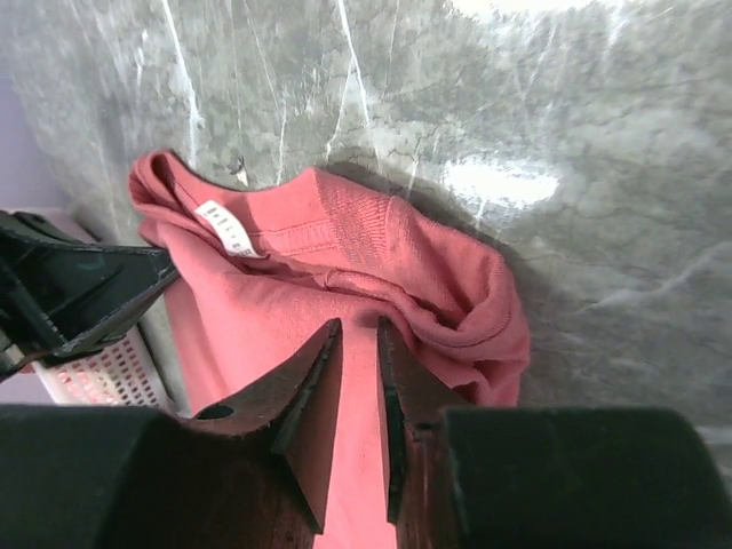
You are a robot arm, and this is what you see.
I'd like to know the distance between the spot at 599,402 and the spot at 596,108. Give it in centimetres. 7.2
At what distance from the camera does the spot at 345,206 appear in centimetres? 14.0
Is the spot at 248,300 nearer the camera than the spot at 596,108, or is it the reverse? spot at 596,108
